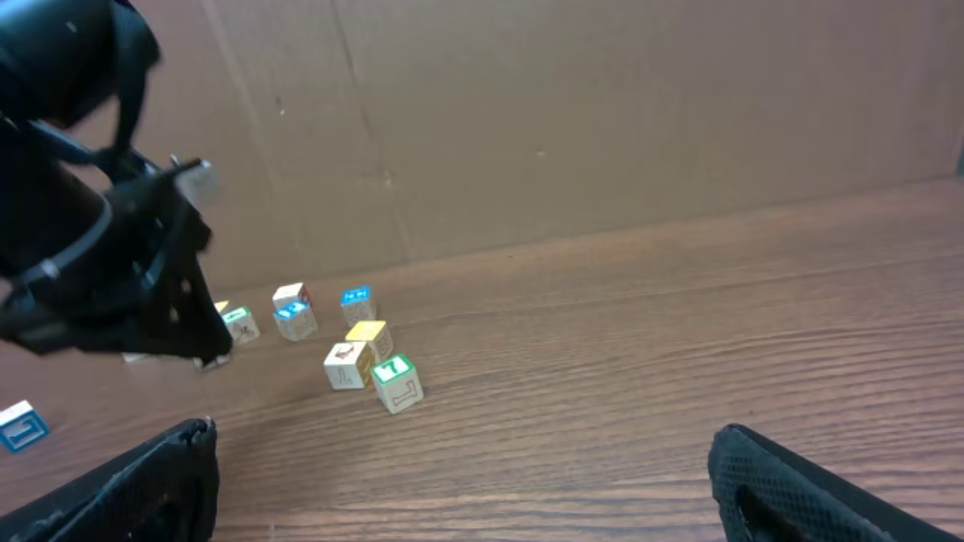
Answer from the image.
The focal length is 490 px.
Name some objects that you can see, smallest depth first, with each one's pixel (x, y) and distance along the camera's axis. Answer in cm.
- alphabet toy block: [398, 386]; 38.1 cm
- alphabet toy block: [347, 365]; 41.2 cm
- alphabet toy block: [375, 333]; 44.2 cm
- alphabet toy block: [357, 304]; 51.0 cm
- alphabet toy block: [295, 321]; 51.5 cm
- alphabet toy block: [285, 295]; 56.2 cm

